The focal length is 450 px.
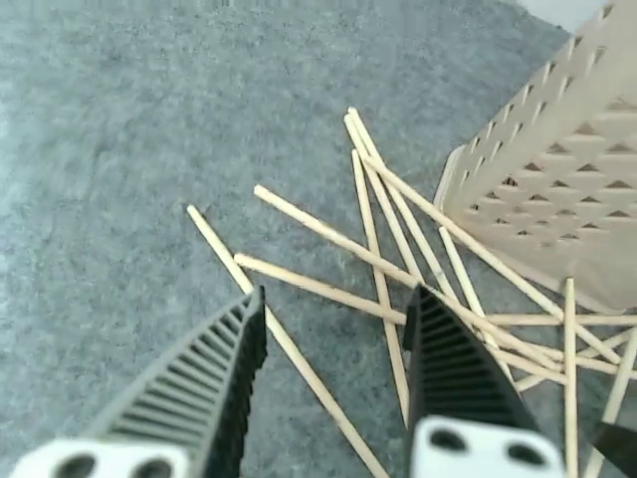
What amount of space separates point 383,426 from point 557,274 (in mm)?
130

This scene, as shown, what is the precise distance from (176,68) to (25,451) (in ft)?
0.66

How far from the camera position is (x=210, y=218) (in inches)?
9.09

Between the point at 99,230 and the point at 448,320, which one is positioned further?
the point at 99,230

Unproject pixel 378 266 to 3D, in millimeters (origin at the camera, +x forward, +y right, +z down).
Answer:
(237, 32, 13)

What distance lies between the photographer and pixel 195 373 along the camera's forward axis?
9.4cm

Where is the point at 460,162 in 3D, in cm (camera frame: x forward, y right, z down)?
(25.8, 8.2, -4.5)

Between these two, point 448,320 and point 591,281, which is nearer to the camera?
point 448,320

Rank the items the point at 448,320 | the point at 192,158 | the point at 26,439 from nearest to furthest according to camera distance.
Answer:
the point at 448,320, the point at 26,439, the point at 192,158

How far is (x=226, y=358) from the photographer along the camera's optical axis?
100 mm

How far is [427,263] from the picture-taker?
24.4 cm

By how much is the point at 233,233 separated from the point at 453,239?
12.1 cm

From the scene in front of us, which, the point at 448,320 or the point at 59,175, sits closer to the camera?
the point at 448,320

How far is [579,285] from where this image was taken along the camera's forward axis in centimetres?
25.3

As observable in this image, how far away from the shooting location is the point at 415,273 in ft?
0.79

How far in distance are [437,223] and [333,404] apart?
0.370 feet

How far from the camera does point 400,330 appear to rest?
230mm

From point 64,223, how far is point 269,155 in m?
0.11

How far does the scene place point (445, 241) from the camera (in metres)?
0.25

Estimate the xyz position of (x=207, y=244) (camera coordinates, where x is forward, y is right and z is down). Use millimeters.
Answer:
(227, -56, 1)

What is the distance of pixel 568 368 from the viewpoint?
23.7 centimetres

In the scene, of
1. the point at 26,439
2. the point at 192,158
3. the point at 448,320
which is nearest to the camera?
the point at 448,320

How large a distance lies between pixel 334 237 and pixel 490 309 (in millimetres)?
92
